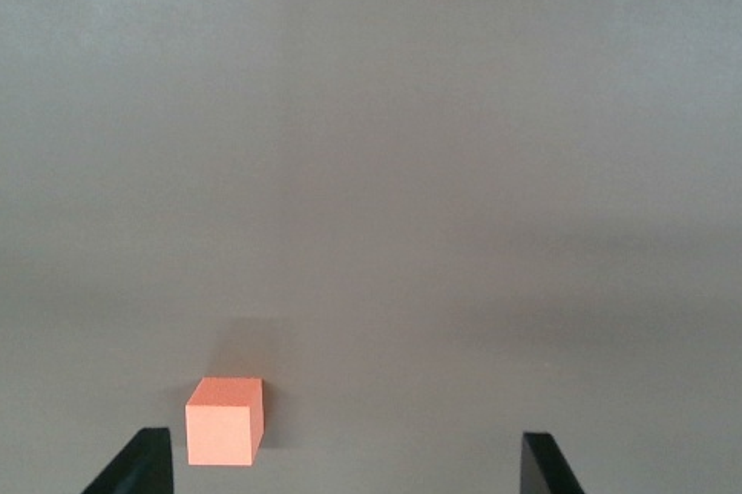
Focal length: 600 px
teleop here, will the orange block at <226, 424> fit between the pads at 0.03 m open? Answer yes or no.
no
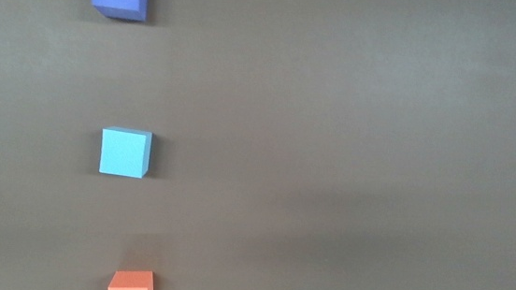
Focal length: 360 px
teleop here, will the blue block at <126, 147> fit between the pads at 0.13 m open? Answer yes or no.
yes
